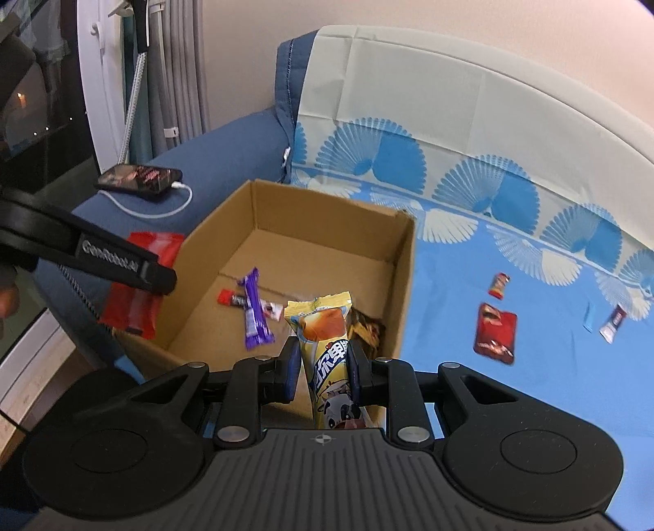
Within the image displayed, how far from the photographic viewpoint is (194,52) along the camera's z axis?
785mm

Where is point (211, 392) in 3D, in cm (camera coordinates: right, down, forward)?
(-3.5, 3.7, 8.5)

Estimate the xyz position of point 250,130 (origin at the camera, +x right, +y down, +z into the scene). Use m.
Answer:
(-0.170, -0.327, 0.631)

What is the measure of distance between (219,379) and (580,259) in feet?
2.82

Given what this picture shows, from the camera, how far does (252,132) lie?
0.63 m

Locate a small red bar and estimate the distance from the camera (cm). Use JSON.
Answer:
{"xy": [230, 299], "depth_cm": 42.8}

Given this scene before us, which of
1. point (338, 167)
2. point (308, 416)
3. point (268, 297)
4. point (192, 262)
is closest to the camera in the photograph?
point (308, 416)

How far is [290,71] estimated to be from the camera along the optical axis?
0.62 meters

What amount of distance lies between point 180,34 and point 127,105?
0.954 feet

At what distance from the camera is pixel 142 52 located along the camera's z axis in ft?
1.76

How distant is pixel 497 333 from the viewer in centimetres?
44.1

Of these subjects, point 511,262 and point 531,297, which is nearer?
point 531,297

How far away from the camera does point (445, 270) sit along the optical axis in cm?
55.0

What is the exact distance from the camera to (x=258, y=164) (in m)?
0.61

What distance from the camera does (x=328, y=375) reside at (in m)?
0.12

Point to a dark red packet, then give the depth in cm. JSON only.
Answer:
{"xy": [494, 332], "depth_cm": 44.2}

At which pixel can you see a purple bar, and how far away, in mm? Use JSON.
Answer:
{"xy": [255, 315], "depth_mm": 389}

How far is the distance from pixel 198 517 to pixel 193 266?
39.8cm

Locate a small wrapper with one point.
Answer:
(612, 322)

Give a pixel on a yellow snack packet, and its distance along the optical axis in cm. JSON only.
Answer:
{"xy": [327, 347], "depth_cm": 12.8}

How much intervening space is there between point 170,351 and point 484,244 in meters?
0.64

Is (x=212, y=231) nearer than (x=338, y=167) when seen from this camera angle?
Yes
